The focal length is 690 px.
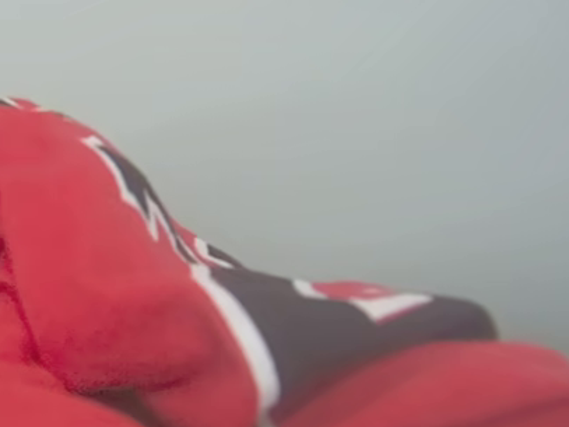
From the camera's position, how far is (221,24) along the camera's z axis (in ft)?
1.532

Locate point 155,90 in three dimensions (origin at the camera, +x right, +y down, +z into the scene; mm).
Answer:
(-89, -87, 487)

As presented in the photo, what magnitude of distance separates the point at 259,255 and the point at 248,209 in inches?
1.63

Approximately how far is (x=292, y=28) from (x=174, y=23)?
0.075 m

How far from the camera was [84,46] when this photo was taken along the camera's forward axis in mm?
468

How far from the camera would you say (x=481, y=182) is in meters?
0.537

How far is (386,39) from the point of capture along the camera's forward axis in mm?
481

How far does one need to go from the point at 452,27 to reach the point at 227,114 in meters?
0.144

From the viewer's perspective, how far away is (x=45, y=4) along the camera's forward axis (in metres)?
0.451

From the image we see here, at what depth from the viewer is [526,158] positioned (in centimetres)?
52.8

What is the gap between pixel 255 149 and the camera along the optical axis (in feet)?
1.689

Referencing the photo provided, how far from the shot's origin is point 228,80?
19.18 inches

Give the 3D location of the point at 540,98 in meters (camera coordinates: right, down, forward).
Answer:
(0.153, -0.070, 0.507)

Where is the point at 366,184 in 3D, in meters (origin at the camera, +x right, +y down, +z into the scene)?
(0.054, -0.020, 0.534)

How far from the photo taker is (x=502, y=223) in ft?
1.818
